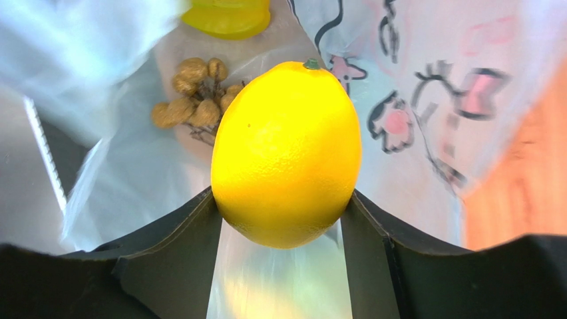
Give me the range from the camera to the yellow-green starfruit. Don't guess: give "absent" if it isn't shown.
265 mm
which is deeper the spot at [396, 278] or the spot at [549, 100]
the spot at [549, 100]
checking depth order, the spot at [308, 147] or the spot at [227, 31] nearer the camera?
the spot at [308, 147]
